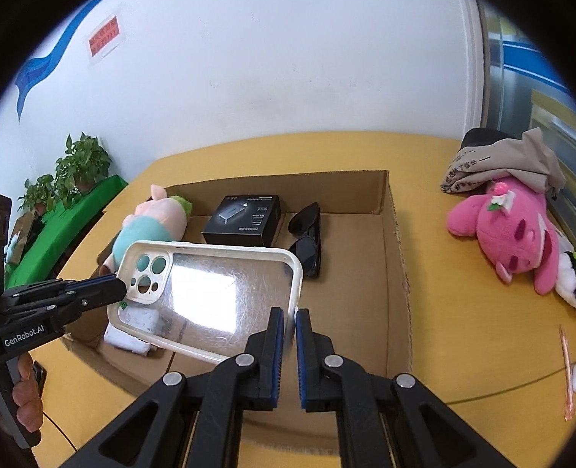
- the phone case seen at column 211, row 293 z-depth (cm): 14.8
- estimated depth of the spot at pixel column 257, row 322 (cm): 13.3
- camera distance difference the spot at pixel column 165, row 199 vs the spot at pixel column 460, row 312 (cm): 14.7
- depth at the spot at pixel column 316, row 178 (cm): 36.0
